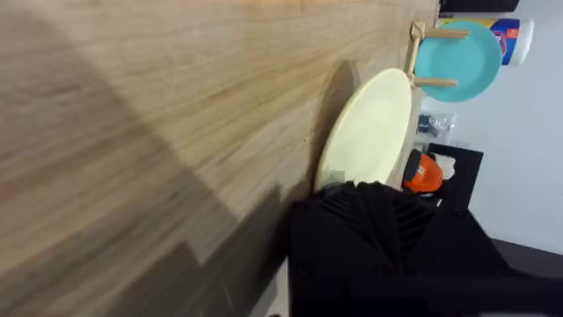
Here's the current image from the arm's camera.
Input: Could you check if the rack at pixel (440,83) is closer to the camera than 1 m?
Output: yes
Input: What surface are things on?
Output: They are on a surface with a light wood grain.
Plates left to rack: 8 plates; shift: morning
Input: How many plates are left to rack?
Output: There are 8 plates left to rack.
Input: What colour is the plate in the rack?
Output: The plate in the rack is light blue-teal.
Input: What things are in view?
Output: In view are a cream plate, a teal plate in a wooden rack, a yellow and blue container, an orange object, a black tray and part of a black gripper.
